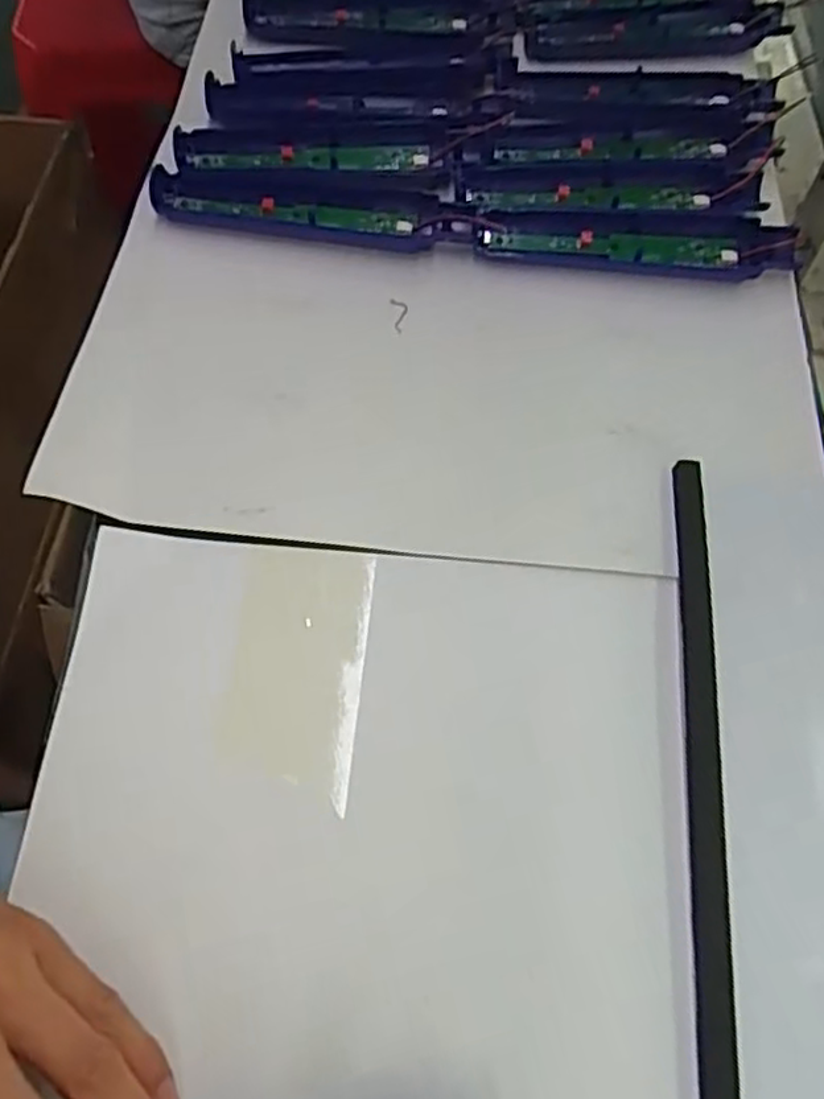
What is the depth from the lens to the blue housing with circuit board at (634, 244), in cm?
45.8
